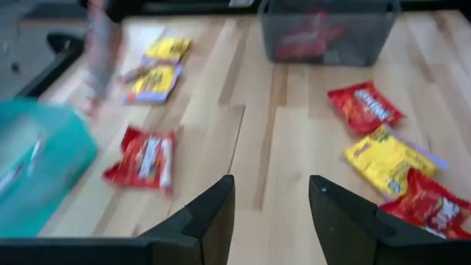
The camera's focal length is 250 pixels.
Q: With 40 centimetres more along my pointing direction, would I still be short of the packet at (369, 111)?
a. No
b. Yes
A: a.
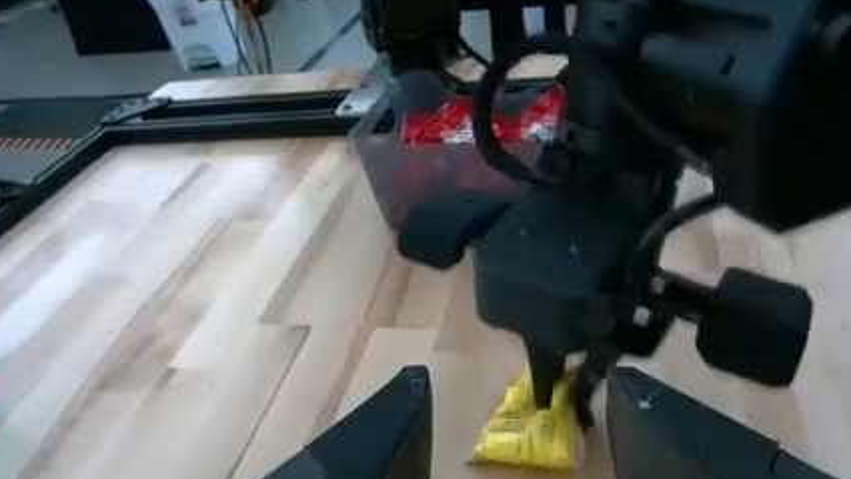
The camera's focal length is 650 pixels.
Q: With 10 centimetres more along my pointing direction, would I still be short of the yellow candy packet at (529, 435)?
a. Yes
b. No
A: a.
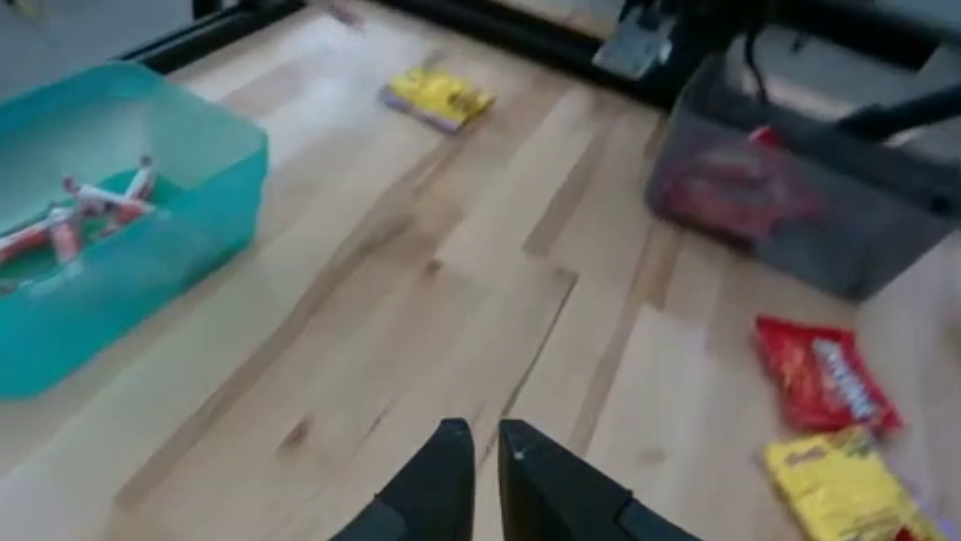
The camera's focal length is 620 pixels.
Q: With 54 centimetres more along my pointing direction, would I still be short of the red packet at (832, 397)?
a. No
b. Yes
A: a.
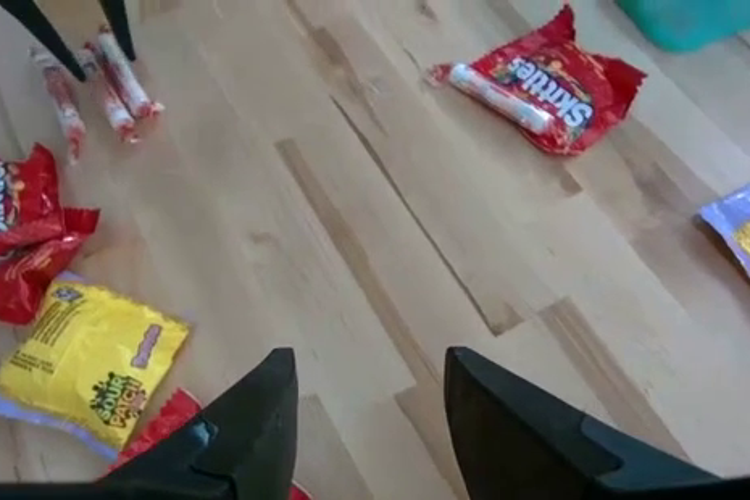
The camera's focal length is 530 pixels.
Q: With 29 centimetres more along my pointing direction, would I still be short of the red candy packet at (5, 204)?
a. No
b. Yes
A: a.
